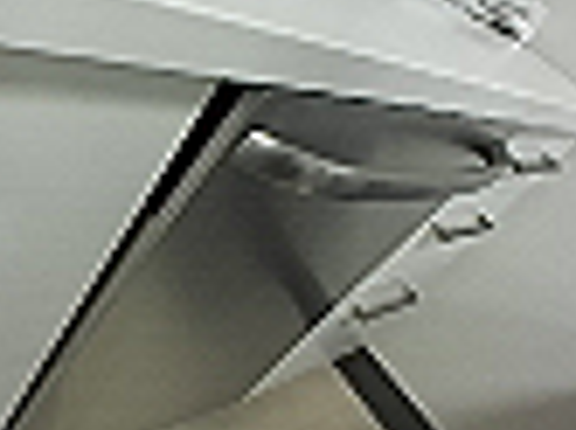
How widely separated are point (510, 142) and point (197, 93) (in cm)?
71.1

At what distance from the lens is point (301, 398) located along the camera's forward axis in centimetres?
157.6

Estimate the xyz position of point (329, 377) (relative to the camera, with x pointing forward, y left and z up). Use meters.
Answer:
(1.698, -0.105, -0.430)

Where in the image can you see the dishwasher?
[211, 315]

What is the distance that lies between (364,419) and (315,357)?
1.035 ft

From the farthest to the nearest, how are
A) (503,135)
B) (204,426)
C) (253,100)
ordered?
(204,426)
(503,135)
(253,100)

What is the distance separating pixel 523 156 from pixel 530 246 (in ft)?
1.206

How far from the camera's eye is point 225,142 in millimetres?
472

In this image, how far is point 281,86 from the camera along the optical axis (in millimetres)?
451

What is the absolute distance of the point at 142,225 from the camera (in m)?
0.522

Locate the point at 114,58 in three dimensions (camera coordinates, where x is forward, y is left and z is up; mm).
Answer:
(322, 91, 82)

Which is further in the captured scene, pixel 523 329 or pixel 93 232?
pixel 523 329

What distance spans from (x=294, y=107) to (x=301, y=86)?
0.094 feet

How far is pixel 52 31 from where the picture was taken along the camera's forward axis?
0.280 m

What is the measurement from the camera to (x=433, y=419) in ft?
5.211

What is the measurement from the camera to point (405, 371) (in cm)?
161.3

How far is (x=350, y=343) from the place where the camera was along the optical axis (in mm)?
1600

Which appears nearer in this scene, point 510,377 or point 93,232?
point 93,232
